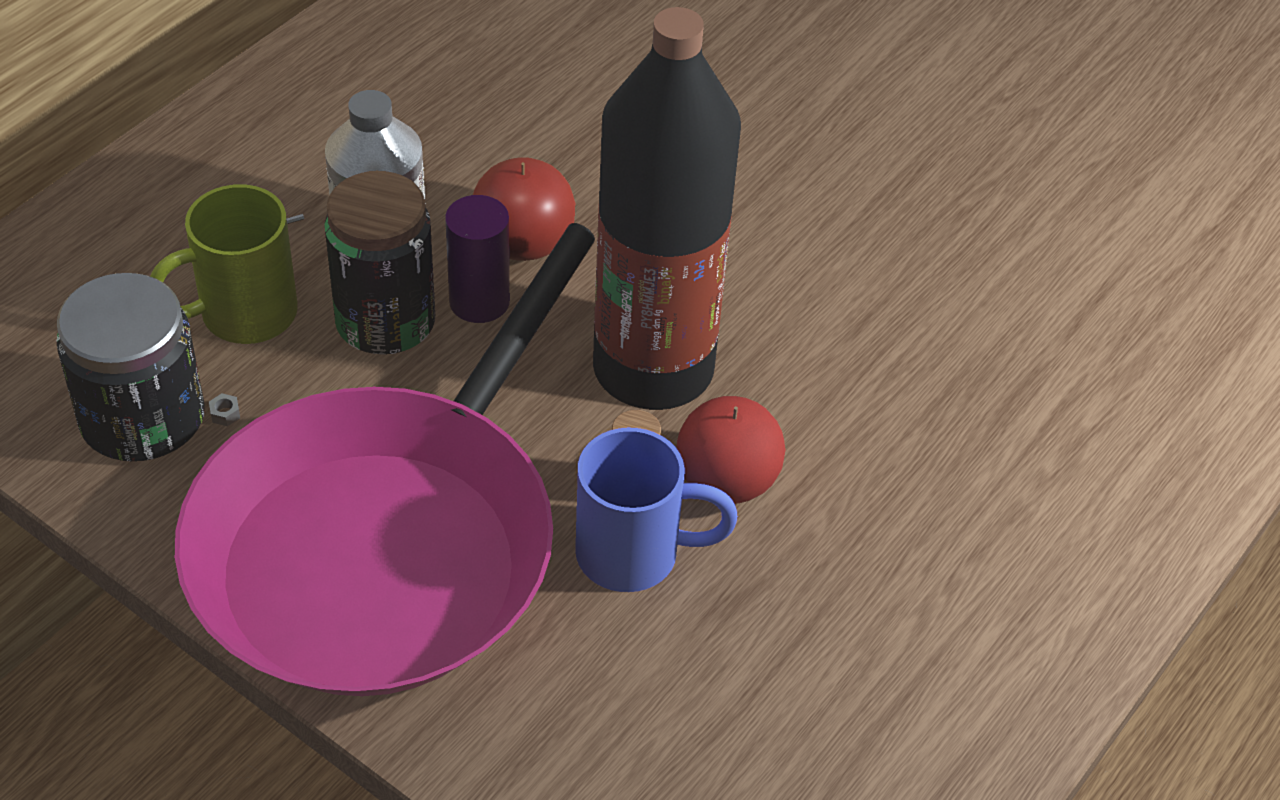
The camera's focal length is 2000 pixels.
- How far are the nut seen at (221, 404) and the cylinder seen at (478, 258) from each other? Answer in a sentence.
- As the crow flies, the nut seen at (221, 404) to the cylinder seen at (478, 258) is 0.21 m.
- how far apart the jar seen at (130, 367) and the mug seen at (641, 533)
Answer in a sentence.
- The distance from the jar seen at (130, 367) to the mug seen at (641, 533) is 0.35 m.
- Depth reading at the spot at pixel (56, 666)? Answer in a sentence.
- From the lens, the spot at pixel (56, 666) is about 2.07 m away.
- How much is the distance from the spot at pixel (561, 236) to the spot at pixel (431, 331)? Answer in a sentence.
- As the crow flies, the spot at pixel (561, 236) to the spot at pixel (431, 331) is 0.12 m.
- Say the depth of the cylinder seen at (478, 258). Answer in a sentence.
- The scene depth at the cylinder seen at (478, 258) is 1.40 m.
